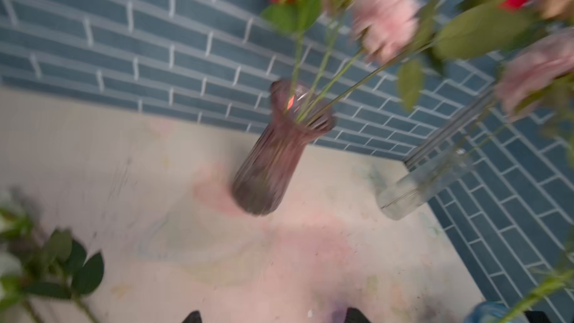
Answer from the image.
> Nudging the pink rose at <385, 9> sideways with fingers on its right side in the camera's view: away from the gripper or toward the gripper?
toward the gripper
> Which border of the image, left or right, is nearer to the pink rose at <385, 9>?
right
